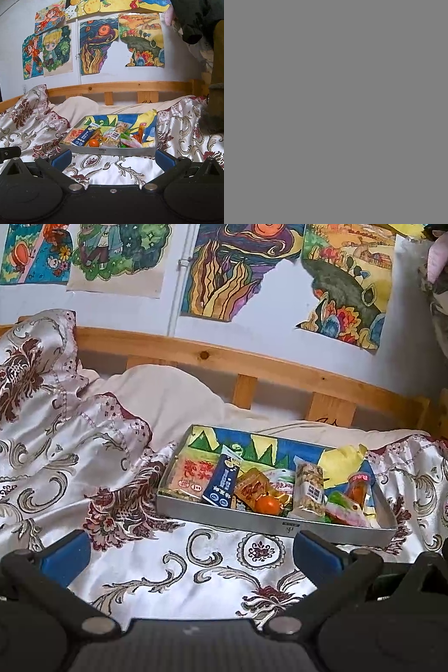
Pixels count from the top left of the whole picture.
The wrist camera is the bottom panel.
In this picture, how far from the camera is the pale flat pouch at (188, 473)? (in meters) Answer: about 0.463 meters
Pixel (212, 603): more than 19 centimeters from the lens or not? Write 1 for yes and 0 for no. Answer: 1
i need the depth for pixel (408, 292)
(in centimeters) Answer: about 69.5 centimeters
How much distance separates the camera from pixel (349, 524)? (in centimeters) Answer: about 42.3 centimeters
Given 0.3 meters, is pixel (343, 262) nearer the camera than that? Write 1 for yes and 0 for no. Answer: 0
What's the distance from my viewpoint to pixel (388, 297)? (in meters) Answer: about 0.706 meters
